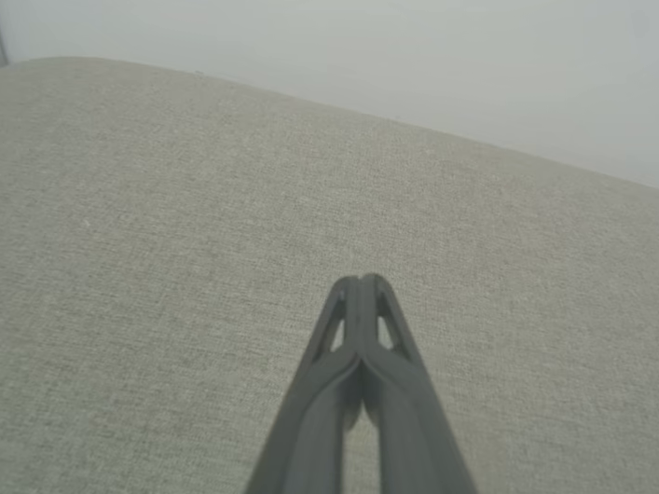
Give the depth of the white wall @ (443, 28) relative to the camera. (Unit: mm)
Roughly 550 millimeters.
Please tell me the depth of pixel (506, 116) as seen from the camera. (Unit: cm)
Around 59.8 centimeters.
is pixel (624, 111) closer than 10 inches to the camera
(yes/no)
No.
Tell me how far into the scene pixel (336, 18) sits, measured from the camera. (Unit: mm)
Roughly 570 millimeters from the viewpoint.
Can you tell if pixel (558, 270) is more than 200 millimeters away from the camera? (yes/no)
Yes.
